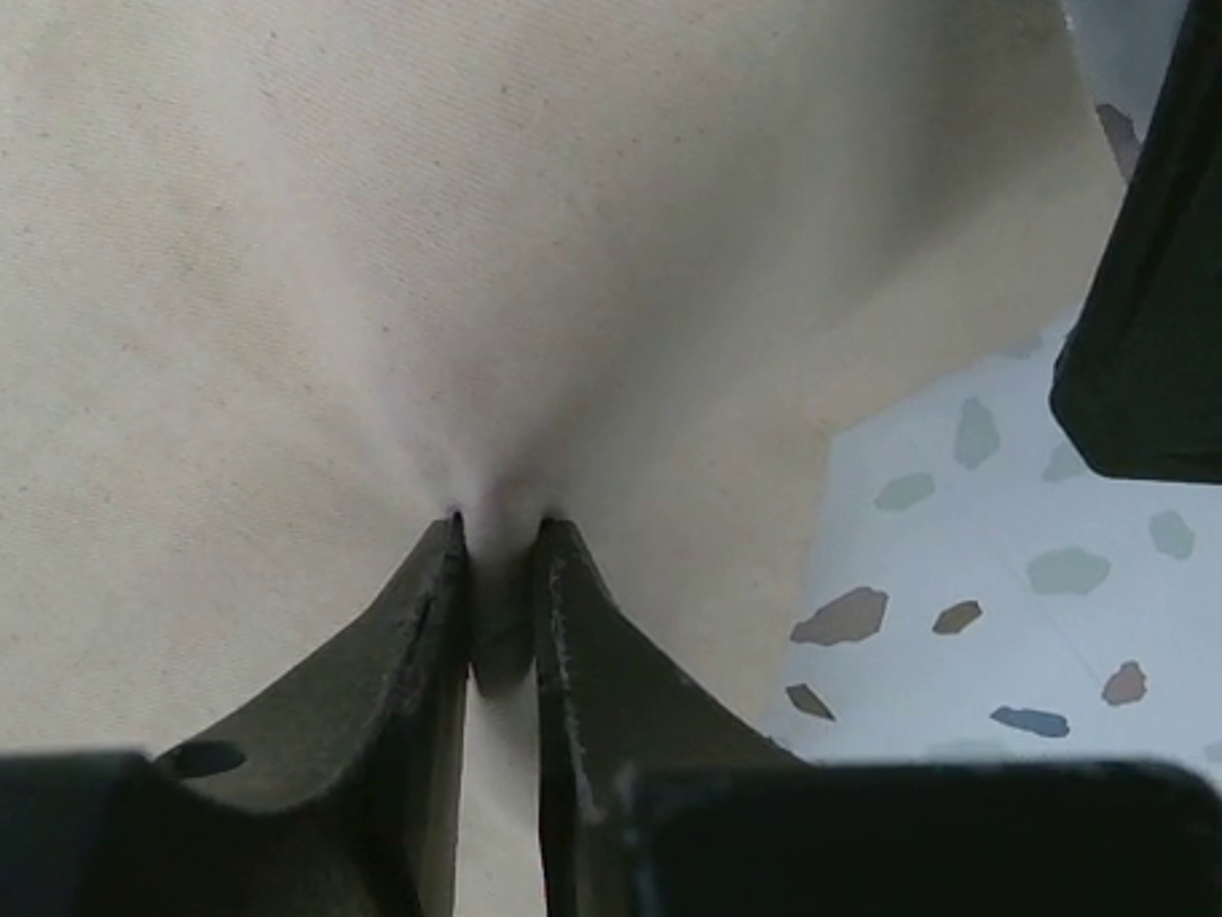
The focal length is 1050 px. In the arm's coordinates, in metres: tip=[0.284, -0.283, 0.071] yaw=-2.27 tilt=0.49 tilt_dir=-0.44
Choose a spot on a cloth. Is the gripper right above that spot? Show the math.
Cloth: at (272, 138)
Spot straight below the gripper: (556, 393)
Error right in the image ~ -0.049 m
Error up in the image ~ 0.046 m
Image right, in the arm's axes = (cos(yaw), sin(yaw)) = (cos(-2.27), sin(-2.27)) = (-0.644, -0.765)
Image up, in the arm's axes = (-sin(yaw), cos(yaw)) = (0.765, -0.644)
Move = error right * image right + error up * image up = -0.049 * (-0.644, -0.765) + 0.046 * (0.765, -0.644) = (0.067, 0.008) m
New position = tip + move = (0.284, -0.283) + (0.067, 0.008) = (0.351, -0.275) m
Length of the move = sqrt(0.067**2 + 0.008**2) = 0.067 m
Lined up (within 0.02 m)? 0.067 >= 0.02, so no
